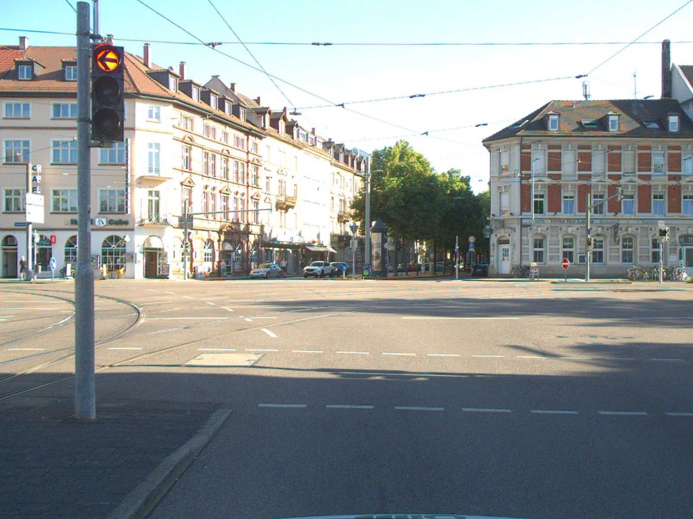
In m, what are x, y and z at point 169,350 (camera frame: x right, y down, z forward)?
(-2.66, 1.32, 10.67)

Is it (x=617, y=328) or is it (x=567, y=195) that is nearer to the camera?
(x=617, y=328)

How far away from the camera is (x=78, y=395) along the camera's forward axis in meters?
7.32

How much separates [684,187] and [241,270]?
42481 mm

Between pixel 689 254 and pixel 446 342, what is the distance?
52.7 m

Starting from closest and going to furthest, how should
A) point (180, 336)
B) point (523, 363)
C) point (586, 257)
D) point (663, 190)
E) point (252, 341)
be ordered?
point (523, 363) < point (252, 341) < point (180, 336) < point (586, 257) < point (663, 190)

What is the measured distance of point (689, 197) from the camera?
188ft

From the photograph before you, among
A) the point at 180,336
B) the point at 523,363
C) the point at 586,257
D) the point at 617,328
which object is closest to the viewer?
the point at 523,363

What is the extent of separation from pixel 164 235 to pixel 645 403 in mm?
54906

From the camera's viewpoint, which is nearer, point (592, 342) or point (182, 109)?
point (592, 342)

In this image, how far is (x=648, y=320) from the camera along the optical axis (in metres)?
16.6

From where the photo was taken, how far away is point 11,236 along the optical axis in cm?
5987

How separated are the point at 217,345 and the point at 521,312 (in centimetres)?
969

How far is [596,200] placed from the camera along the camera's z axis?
5755 cm

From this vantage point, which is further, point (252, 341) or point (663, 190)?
point (663, 190)

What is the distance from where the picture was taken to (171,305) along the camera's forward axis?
810 inches

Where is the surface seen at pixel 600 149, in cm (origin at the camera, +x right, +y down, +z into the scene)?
(2111, -870, 5731)

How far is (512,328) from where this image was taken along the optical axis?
14.6 meters

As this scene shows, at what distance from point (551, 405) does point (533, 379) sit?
56.6 inches

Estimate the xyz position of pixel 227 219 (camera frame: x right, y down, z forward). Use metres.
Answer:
(-11.76, -3.84, 69.77)

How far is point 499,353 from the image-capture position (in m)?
10.9

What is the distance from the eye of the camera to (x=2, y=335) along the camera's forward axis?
1284 cm

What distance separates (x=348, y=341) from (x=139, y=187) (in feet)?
162
